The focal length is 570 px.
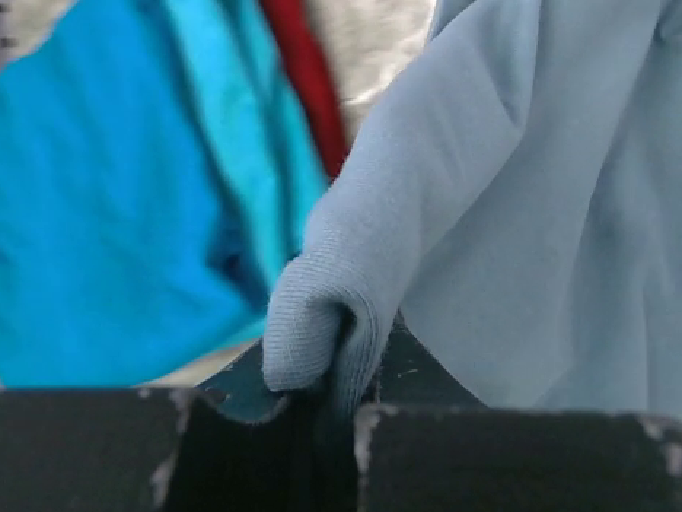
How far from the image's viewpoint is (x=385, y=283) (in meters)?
0.091

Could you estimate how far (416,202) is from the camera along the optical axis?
0.370ft

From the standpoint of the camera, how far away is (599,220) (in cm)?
23.0

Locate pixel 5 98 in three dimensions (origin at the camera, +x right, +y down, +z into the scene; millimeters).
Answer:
(-198, -93, 342)

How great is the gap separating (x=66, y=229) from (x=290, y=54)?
157mm

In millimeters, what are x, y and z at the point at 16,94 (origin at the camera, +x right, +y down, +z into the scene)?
(-188, -94, 336)

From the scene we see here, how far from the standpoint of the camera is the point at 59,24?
0.321m

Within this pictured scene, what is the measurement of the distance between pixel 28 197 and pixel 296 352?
1.029 feet

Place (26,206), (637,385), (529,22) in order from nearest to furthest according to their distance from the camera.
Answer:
(529,22) < (637,385) < (26,206)

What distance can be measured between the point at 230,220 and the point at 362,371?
218 mm

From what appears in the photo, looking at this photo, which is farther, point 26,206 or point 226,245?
point 26,206

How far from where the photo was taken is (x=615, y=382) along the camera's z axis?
0.230 metres

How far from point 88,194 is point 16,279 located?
8.4cm

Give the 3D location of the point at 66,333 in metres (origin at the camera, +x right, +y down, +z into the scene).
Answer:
(-0.153, 0.043, 0.331)

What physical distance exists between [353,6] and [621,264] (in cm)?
20.5

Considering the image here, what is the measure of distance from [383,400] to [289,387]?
1.4 cm

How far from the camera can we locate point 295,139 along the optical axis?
11.69 inches

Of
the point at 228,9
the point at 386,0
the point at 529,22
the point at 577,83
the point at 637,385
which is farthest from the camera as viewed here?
the point at 386,0

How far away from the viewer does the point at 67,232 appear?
1.059ft

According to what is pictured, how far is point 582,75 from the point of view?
204mm

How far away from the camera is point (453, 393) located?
77mm

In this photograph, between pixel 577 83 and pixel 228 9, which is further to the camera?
pixel 228 9

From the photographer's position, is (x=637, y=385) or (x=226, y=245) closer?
(x=637, y=385)
